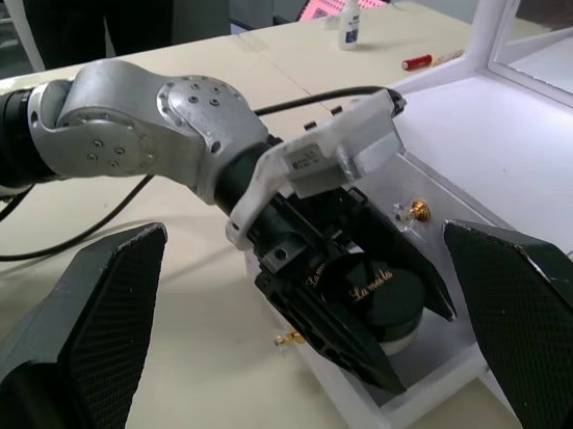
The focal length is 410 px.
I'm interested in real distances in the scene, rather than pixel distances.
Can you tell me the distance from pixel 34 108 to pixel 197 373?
0.623 feet

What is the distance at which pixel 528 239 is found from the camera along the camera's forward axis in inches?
3.22

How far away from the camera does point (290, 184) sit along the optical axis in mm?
182

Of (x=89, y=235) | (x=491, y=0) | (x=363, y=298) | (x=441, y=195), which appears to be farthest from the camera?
(x=89, y=235)

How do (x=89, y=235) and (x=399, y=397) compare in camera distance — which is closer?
(x=399, y=397)

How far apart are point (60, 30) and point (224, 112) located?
85.8cm

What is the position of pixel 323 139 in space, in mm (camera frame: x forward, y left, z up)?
(156, -14, 29)

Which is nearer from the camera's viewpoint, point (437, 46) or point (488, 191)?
point (488, 191)

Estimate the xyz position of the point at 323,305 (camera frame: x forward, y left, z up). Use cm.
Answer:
(18.6, -1.6, -4.0)

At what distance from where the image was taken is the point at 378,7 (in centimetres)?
83.5

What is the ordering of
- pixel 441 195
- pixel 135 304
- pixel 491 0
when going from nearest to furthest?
pixel 135 304, pixel 441 195, pixel 491 0

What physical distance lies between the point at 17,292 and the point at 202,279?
14.7 centimetres

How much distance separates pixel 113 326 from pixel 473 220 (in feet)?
0.662

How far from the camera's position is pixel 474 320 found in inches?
3.70

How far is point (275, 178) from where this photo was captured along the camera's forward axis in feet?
0.603

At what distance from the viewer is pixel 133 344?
7.9 cm

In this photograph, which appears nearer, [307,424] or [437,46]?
[307,424]

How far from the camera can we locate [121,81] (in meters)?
0.219

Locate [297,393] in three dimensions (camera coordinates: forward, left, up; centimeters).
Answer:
(26.7, -0.7, -11.3)

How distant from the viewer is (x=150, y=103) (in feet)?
0.722

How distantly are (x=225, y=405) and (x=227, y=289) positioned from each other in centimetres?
8.8

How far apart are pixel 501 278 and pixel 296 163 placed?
10.1 cm

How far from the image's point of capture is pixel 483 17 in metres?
0.303
